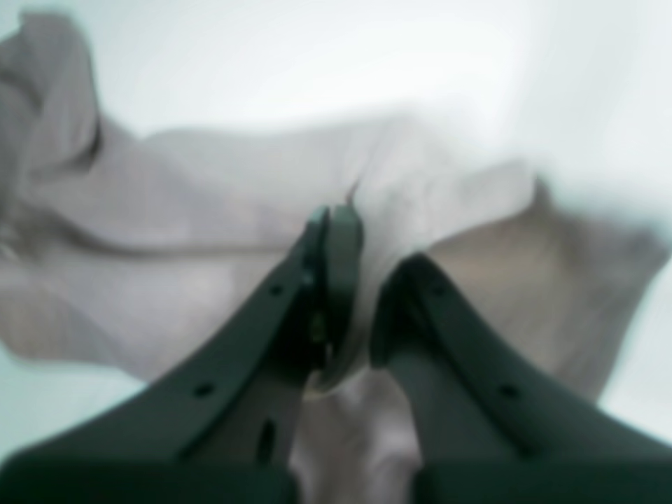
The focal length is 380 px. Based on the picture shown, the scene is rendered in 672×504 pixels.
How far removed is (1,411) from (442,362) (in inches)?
15.30

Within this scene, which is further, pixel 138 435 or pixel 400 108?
pixel 400 108

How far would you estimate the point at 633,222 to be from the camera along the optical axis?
0.166 metres

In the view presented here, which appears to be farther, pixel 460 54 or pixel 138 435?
pixel 460 54

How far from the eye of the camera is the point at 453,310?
76 millimetres

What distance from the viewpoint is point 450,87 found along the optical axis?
22.8cm

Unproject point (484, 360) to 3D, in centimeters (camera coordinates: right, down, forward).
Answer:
(2.5, 1.8, 6.3)

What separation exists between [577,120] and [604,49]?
42 millimetres

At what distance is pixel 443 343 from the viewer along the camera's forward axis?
0.068 metres

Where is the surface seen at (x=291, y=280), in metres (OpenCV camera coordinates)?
(-0.010, 0.006, 0.088)

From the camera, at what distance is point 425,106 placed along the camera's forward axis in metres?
0.232

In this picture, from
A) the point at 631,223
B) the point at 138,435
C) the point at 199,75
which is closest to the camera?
the point at 138,435

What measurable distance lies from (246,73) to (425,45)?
138 mm

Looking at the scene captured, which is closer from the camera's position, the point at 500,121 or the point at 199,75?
the point at 500,121

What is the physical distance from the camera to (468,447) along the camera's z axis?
6.0 centimetres

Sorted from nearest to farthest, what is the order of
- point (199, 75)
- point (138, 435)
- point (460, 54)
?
point (138, 435) → point (460, 54) → point (199, 75)

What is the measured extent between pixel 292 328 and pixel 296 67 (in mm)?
250

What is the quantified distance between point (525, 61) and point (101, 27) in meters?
0.397

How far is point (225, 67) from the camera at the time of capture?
1.017 feet

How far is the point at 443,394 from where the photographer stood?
6.9 centimetres

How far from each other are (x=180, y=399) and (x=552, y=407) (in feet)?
0.178

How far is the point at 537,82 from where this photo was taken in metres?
0.206

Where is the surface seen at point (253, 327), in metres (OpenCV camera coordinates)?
(-0.016, 0.014, 0.074)
